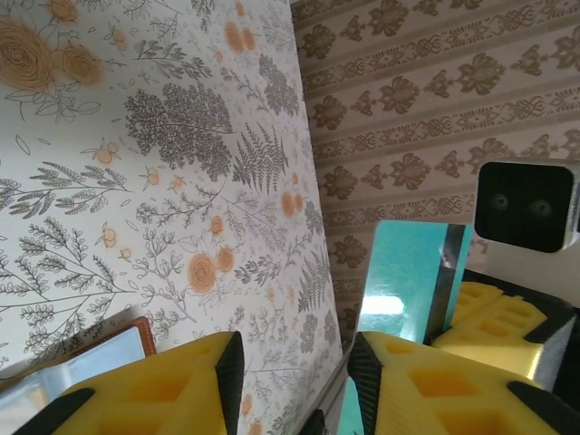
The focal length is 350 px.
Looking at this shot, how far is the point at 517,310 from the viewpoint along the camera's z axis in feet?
0.452

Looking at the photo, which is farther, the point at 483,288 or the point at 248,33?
the point at 248,33

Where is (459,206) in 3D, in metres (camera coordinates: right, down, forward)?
(0.292, -0.021, 0.616)

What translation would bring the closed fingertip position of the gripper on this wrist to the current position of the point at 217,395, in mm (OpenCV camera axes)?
(-16, 0, -26)

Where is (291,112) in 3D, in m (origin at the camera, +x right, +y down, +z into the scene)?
(-0.003, -0.176, 0.589)

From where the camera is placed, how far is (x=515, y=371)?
112 millimetres

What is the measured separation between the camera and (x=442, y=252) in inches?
4.33

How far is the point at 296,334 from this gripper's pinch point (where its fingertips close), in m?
0.443

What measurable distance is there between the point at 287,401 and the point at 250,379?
9.9 cm

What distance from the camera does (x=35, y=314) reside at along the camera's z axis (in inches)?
8.40

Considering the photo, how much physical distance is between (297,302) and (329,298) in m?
0.131

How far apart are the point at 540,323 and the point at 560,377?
0.042 m

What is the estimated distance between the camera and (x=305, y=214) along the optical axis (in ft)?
1.952

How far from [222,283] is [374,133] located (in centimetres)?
43.6

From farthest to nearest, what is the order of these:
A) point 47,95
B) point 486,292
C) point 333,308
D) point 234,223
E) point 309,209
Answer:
point 333,308 → point 309,209 → point 234,223 → point 47,95 → point 486,292

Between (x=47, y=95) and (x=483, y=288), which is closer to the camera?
(x=483, y=288)

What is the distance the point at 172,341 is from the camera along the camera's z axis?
0.307 metres

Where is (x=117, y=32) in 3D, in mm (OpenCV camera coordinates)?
(-146, -155, 290)

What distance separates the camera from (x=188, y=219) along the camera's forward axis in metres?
0.343

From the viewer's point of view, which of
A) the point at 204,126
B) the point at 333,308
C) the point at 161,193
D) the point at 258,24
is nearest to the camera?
the point at 161,193

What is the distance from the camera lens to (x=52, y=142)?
23.4cm

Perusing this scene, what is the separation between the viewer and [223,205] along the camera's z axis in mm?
395

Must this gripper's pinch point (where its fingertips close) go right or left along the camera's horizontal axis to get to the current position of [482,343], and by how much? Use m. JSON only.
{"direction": "right", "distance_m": 0.061}

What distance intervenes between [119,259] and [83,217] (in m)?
0.042

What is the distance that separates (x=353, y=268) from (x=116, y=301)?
0.519 meters

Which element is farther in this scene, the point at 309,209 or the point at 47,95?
the point at 309,209

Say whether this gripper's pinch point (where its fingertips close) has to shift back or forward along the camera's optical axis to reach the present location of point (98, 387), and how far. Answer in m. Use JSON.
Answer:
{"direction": "back", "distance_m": 0.030}
